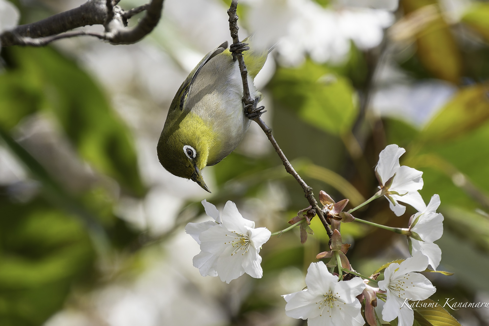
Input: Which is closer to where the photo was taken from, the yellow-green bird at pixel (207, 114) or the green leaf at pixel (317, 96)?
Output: The yellow-green bird
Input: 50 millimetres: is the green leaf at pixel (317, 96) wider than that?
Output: No
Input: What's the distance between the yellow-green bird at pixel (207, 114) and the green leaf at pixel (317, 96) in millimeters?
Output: 96 millimetres
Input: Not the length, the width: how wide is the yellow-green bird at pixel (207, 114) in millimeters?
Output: 40 millimetres
